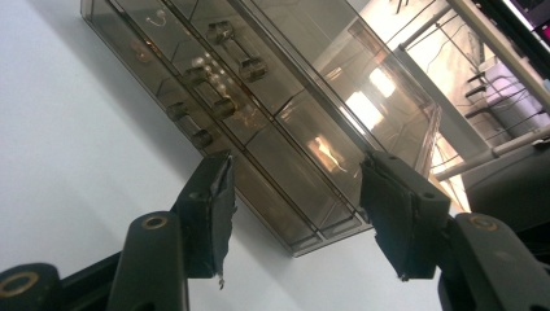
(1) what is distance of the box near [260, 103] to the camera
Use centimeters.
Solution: around 15.7 cm
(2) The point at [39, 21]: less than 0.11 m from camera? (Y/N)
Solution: N
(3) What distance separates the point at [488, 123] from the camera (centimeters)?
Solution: around 255.2 cm
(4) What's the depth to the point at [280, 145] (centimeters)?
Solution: around 16.4 cm
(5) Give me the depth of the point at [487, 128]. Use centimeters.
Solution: around 253.5 cm
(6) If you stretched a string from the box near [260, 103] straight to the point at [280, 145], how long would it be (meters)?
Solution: around 0.027 m
